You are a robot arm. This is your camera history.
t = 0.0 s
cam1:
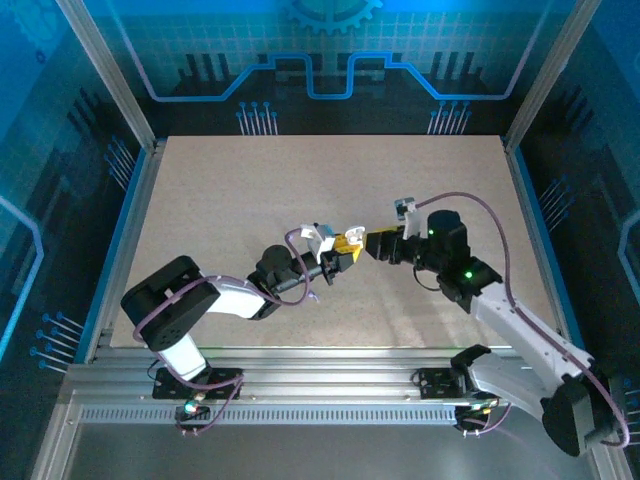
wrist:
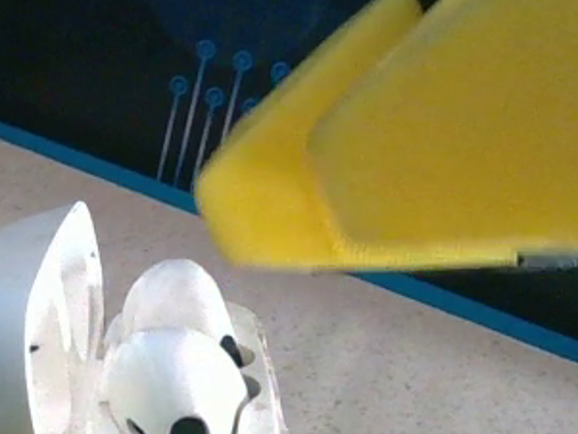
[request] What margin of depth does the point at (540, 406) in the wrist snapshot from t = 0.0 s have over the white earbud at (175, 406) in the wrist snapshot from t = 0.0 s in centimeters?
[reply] 44.6cm
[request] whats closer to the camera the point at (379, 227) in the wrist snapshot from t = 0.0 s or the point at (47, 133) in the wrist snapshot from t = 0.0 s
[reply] the point at (379, 227) in the wrist snapshot from t = 0.0 s
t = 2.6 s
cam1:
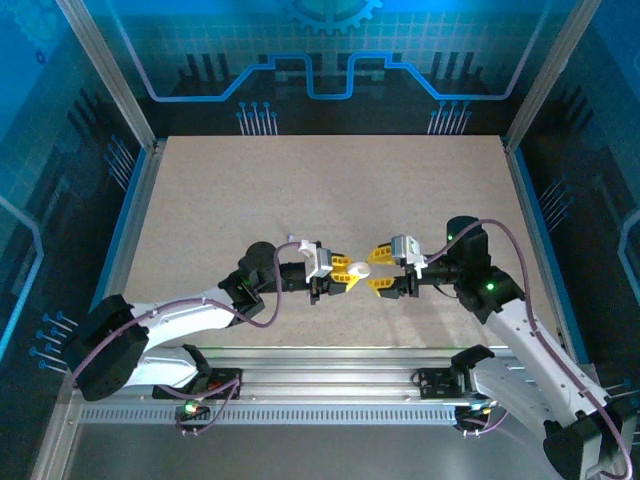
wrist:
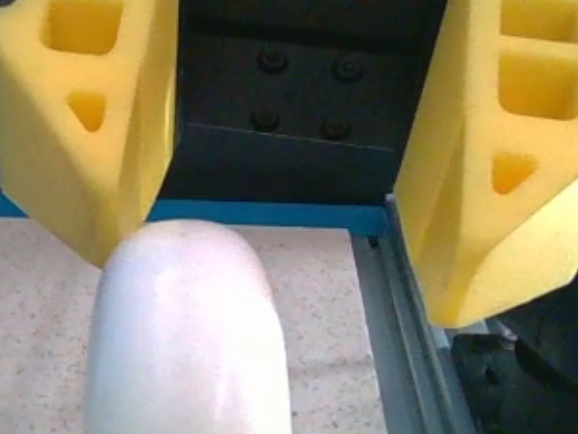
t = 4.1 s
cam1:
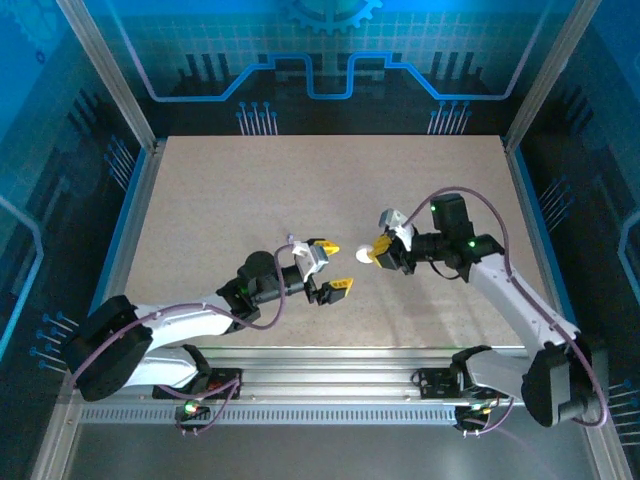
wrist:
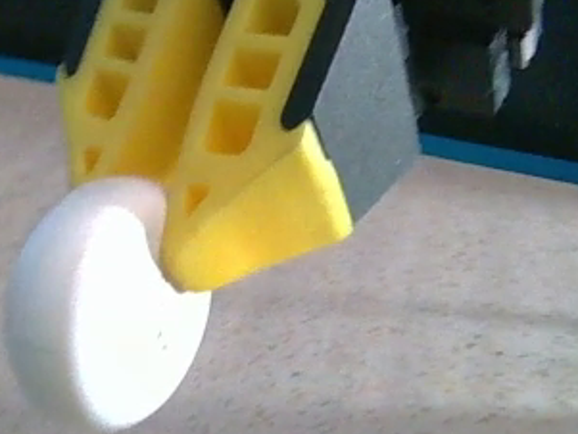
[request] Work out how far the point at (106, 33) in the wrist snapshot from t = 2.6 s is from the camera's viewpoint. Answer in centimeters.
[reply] 10.3cm
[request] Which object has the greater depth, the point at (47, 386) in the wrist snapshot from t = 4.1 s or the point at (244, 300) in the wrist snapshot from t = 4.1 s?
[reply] the point at (244, 300) in the wrist snapshot from t = 4.1 s
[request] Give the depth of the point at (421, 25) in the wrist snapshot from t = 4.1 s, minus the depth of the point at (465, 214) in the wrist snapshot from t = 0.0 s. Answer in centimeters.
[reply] 9.4cm
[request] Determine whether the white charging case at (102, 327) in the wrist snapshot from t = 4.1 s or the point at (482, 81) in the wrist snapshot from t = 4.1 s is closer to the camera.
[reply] the white charging case at (102, 327) in the wrist snapshot from t = 4.1 s
